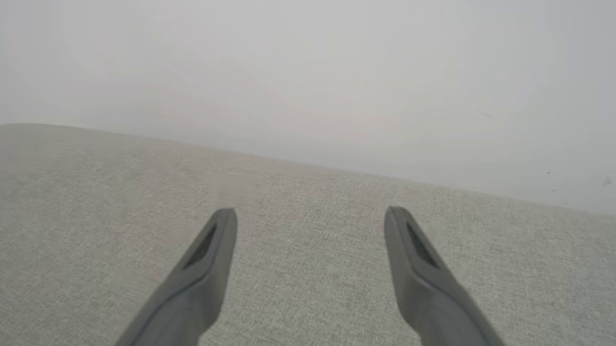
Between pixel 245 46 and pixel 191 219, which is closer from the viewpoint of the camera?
pixel 191 219

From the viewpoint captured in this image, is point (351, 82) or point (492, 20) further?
point (351, 82)

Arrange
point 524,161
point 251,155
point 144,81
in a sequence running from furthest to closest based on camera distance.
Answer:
point 144,81 → point 524,161 → point 251,155

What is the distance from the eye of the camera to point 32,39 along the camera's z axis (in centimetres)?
61.8

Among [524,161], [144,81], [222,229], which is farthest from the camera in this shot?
[144,81]

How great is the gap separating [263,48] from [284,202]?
10.43 inches

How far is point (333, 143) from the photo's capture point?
529mm

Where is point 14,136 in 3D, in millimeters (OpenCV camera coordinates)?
(-394, -49, 472)

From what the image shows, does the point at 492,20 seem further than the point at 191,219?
Yes

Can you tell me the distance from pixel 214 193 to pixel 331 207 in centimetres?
10.7

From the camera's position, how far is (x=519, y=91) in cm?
42.2

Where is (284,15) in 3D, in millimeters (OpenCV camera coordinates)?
(-30, -202, 457)

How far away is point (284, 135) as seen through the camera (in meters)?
0.548

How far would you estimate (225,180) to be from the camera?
347 millimetres

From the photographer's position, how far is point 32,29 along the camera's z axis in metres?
0.606

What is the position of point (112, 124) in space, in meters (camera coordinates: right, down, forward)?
(-0.359, -0.089, 0.655)

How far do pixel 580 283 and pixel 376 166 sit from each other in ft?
1.011

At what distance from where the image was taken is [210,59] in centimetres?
52.2

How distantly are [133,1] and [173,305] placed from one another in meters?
0.566

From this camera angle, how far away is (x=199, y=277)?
3.26 inches

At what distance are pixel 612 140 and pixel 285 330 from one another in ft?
1.431

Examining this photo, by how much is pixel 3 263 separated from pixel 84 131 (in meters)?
0.255

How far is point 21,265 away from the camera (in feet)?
0.845
